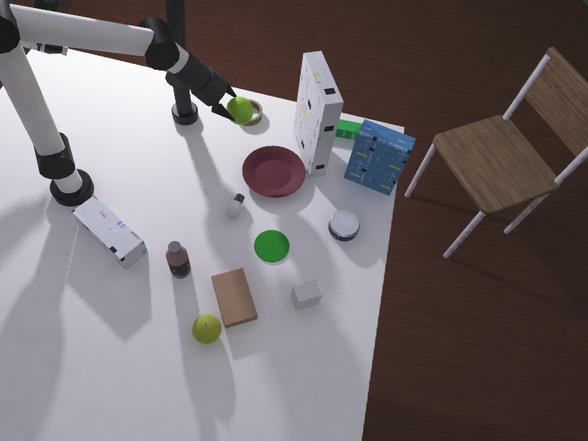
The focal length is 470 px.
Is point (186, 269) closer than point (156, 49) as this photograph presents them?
No

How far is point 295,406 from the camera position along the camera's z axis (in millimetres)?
1086

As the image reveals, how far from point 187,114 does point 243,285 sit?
0.585m

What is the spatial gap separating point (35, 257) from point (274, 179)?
0.667m

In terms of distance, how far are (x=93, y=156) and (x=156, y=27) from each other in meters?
0.467

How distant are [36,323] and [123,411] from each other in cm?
30.7

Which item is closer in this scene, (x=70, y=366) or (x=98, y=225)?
(x=70, y=366)

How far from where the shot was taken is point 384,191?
1393 mm

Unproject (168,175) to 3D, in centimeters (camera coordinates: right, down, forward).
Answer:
(-36.4, -13.1, 136.8)

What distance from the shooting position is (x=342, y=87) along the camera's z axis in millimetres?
2843

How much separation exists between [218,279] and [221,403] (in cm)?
29.3

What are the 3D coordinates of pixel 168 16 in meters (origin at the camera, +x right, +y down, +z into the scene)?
(-0.305, -0.496, 1.146)

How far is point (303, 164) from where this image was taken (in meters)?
1.432

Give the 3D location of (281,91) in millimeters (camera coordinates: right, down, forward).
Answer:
(-76, -761, 2779)

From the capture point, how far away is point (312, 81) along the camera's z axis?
1.194m

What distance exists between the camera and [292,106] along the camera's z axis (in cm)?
154.3

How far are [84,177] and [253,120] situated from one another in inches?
20.38

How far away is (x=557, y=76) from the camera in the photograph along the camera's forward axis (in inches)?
73.88

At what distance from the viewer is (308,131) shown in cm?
132.0

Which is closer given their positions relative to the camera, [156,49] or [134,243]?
[156,49]

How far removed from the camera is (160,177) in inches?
53.59
